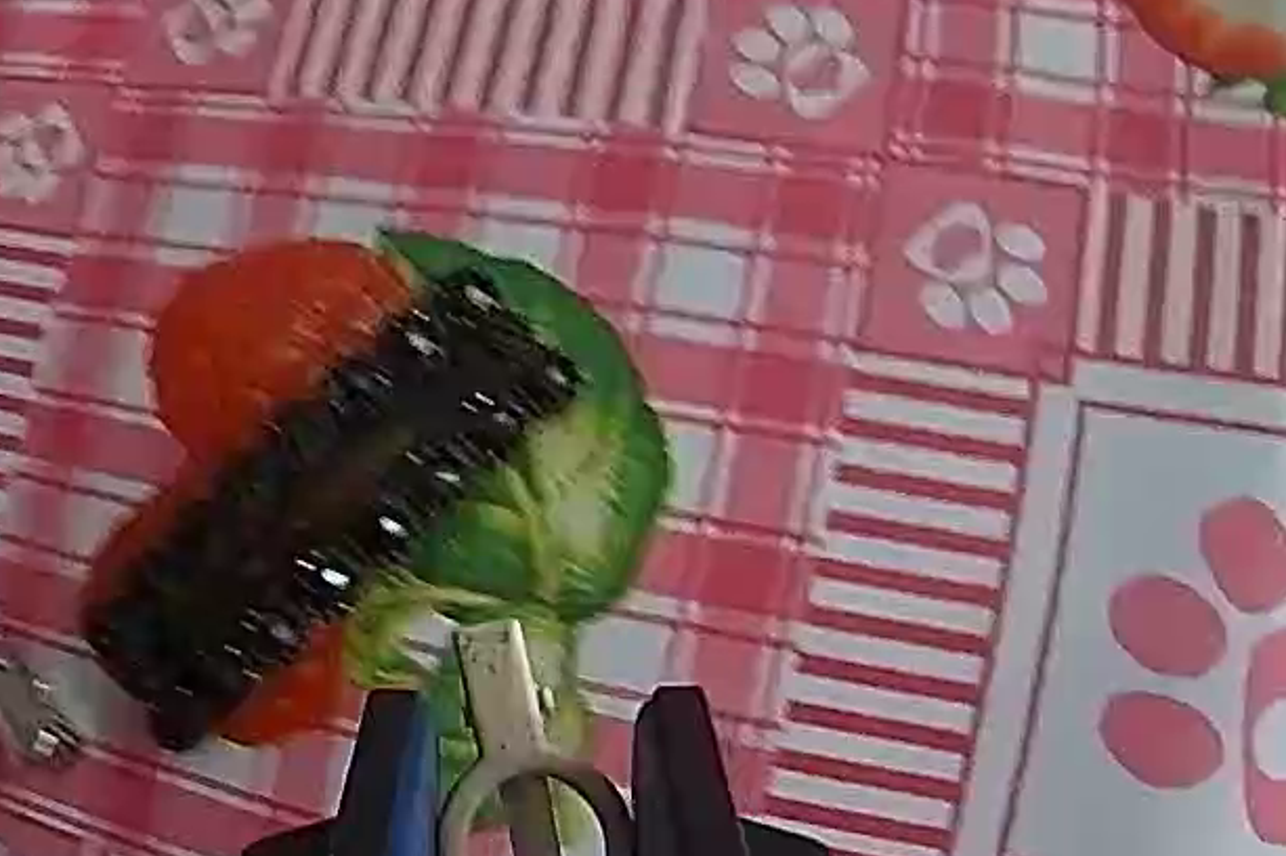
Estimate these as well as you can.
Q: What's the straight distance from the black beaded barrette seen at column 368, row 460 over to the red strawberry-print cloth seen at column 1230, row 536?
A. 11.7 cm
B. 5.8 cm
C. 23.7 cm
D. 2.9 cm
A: A
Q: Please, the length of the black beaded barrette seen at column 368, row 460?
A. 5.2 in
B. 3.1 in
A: B
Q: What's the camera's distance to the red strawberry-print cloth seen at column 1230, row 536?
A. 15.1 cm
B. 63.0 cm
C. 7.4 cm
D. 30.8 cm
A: A
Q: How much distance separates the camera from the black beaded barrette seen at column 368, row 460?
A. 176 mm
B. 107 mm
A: A
